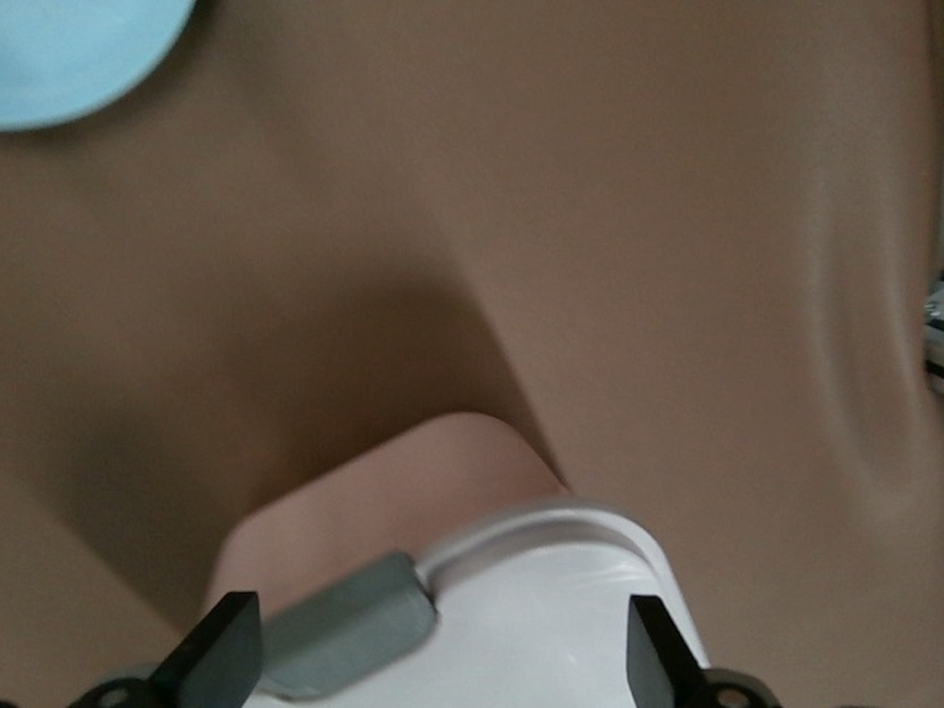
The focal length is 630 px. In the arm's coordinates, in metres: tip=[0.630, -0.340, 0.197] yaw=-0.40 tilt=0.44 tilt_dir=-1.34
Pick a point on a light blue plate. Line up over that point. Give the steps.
Light blue plate: pixel (47, 63)
Where the gripper would land: (361, 357)
Gap right in the image ≈ -0.111 m
Gap up in the image ≈ 0.143 m
Image right, in the arm's axes = (cos(yaw), sin(yaw)) = (cos(-0.40), sin(-0.40)) = (0.921, -0.389)
Image up, in the arm's axes = (-sin(yaw), cos(yaw)) = (0.389, 0.921)
Move = gap right * image right + gap up * image up = -0.111 * (0.921, -0.389) + 0.143 * (0.389, 0.921) = (-0.047, 0.175) m
New position = tip + move = (0.630, -0.340) + (-0.047, 0.175) = (0.583, -0.165) m
Length of the move = sqrt((-0.047)^2 + 0.175^2) = 0.181 m
Lined up already (within 0.02 m)? 0.181 >= 0.02, so no
